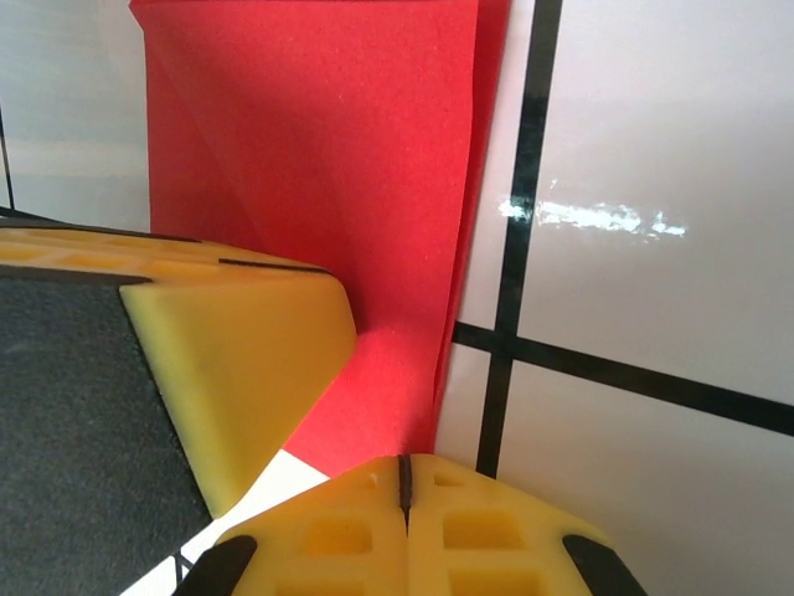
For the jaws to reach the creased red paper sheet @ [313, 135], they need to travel 1.8 cm to the left, 5.9 cm up and 3.1 cm forward.
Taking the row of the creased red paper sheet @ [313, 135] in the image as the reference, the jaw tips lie below it.
